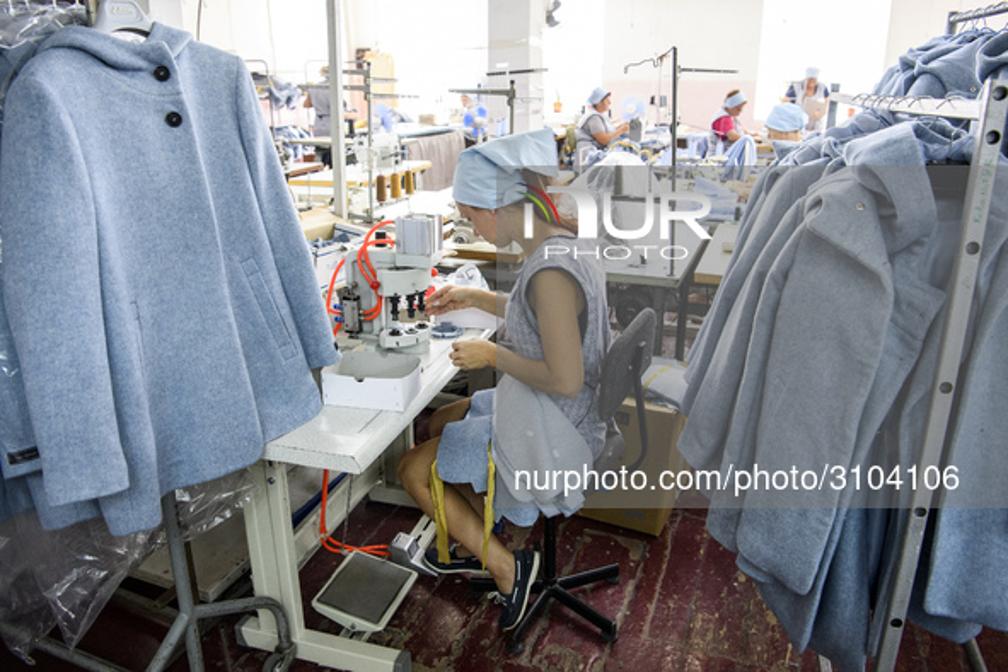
<question>What's the biggest dimension of the blue hair net cap near (504, 168) (centimetres)? Digits only.</question>
<answer>27</answer>
<question>Give me the width of the black and white shoe near (519, 589), please. I need it in centimetres. Digits only.</question>
<answer>8</answer>
<question>how long is the seated female worker near (526, 372) actually, not in the image
I need it in centimetres. Digits only.</question>
<answer>118</answer>
<question>Give me the width of the seated female worker near (526, 372), please. I need it in centimetres. Digits only.</question>
<answer>35</answer>
<question>Which is farther from the spot the photo was taken from, the blue hair net cap near (504, 168) or the cardboard box near (654, 464)?</question>
<answer>cardboard box</answer>
